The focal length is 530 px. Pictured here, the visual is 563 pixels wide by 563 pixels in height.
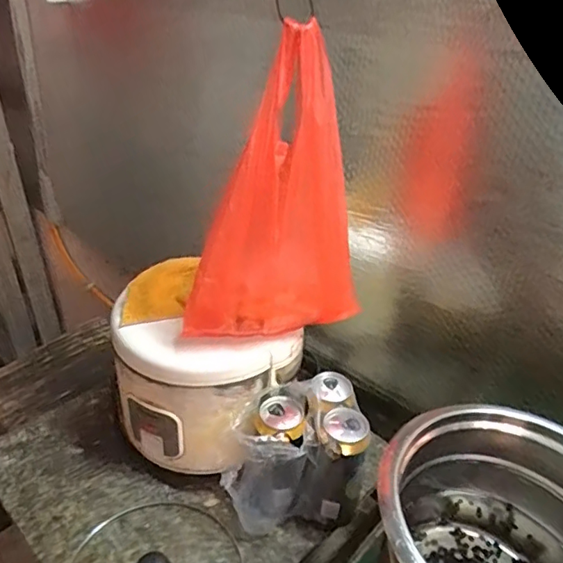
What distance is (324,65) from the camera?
1.727ft

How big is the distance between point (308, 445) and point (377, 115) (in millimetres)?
446

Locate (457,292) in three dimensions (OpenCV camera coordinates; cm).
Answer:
(24.4, 1.6, 73.9)

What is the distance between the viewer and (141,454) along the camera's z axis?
2.513 ft

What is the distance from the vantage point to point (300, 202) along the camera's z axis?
0.57 m

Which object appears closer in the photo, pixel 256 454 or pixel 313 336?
pixel 256 454

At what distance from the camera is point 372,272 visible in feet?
2.72

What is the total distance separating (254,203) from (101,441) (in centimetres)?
48.9

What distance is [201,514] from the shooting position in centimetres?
72.2

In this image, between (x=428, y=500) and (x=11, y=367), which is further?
(x=11, y=367)

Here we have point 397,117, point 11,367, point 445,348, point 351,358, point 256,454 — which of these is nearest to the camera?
point 256,454

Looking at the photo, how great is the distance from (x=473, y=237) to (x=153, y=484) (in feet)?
1.83

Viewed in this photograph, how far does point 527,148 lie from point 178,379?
1.608 ft

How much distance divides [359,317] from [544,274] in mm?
315

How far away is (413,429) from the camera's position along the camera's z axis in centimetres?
55.8

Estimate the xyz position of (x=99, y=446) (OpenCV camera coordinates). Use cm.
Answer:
(-27.7, 25.1, 81.1)

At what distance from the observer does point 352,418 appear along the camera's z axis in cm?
65.8

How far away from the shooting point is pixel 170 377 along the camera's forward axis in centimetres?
65.8

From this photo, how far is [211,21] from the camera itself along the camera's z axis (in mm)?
916

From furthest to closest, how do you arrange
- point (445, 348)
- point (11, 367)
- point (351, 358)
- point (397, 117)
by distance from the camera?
point (11, 367)
point (351, 358)
point (445, 348)
point (397, 117)

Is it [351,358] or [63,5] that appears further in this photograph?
[63,5]

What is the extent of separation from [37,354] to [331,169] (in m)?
0.84

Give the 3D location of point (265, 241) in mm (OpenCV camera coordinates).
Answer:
(-18, -43, 580)
